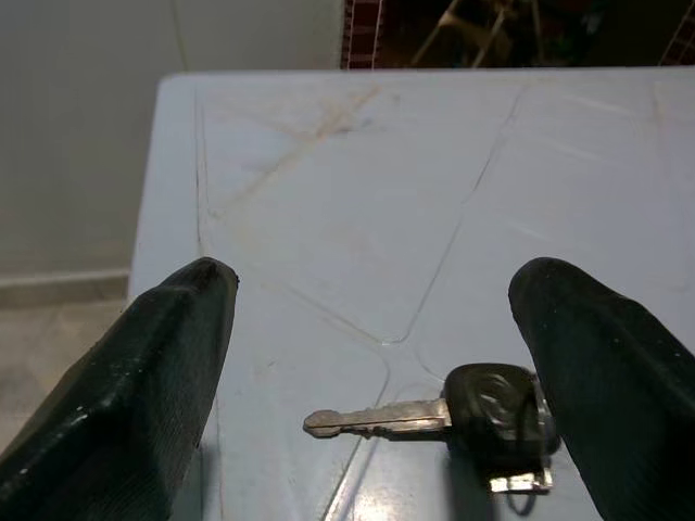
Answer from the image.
How far off is the point at (611,304) from the point at (135,272)? I need it in centimeters. Round it. Say it as you would aloud. Answer: seventeen centimetres
How far does the point at (382,17) lie from the point of view of this shot? I need it in centimeters. Round it. Say it as you would aloud. Answer: seventy-nine centimetres
does the camera sit more than 12 centimetres from the point at (616,259)
Write 1 for yes and 0 for no. Answer: 1
Distance from the point at (202,330) to the point at (382,17)? I need it in centimeters. Round it. Say it as you would aloud. Answer: eighty-four centimetres
depth of the point at (75,164) relative to the point at (611,304), how much more
I need it in centimeters. Round it. Say it as you would aloud. Answer: seventy-eight centimetres
